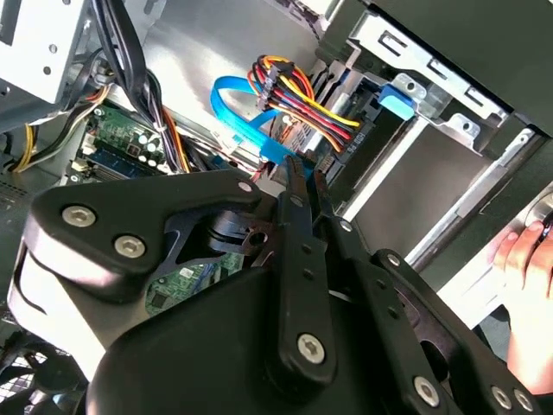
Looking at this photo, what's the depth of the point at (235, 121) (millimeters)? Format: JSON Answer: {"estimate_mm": 169}
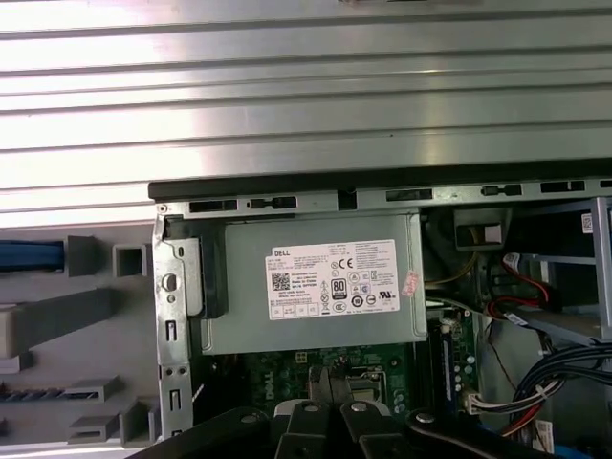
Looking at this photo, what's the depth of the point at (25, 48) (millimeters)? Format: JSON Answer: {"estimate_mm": 380}
